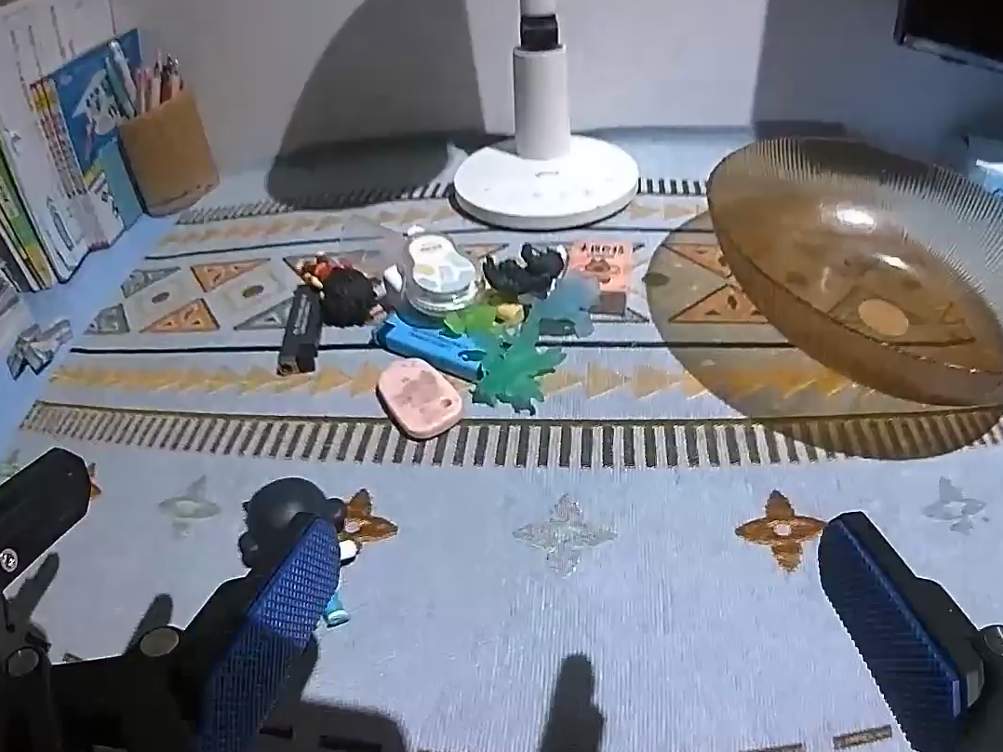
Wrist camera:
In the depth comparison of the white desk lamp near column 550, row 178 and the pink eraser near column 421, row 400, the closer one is the pink eraser.
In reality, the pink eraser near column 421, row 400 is four centimetres wide.
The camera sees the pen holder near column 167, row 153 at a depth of forty-six centimetres.
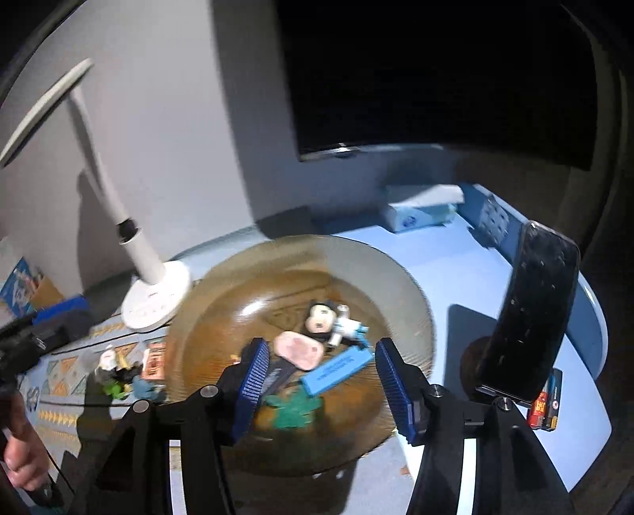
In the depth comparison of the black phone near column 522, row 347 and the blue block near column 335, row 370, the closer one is the black phone.
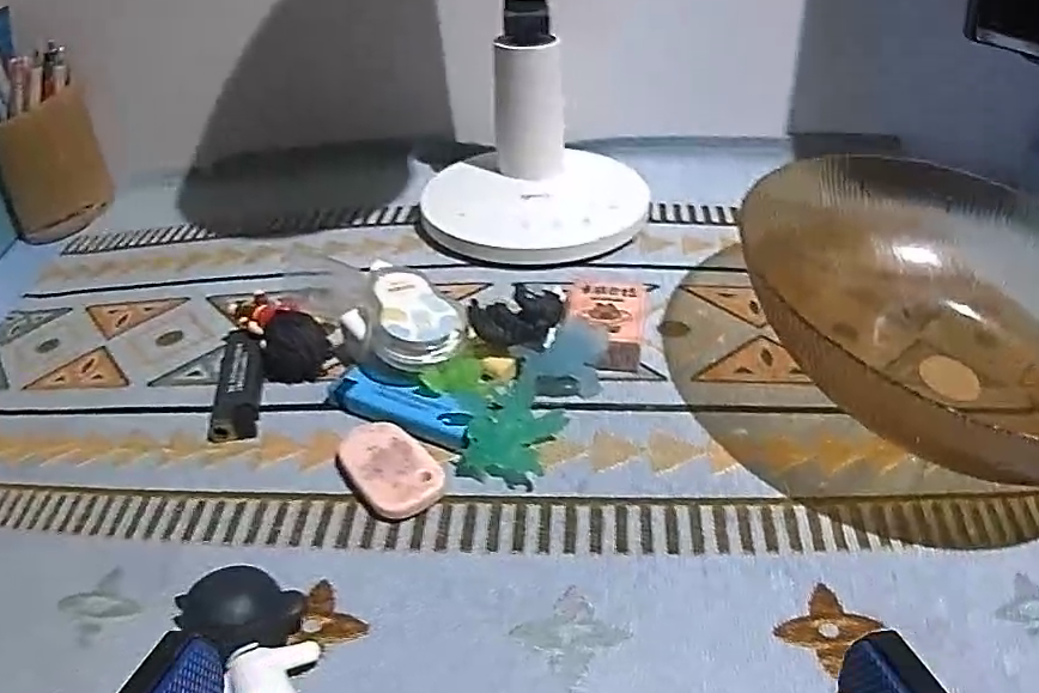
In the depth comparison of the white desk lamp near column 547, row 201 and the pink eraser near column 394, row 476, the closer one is the pink eraser.
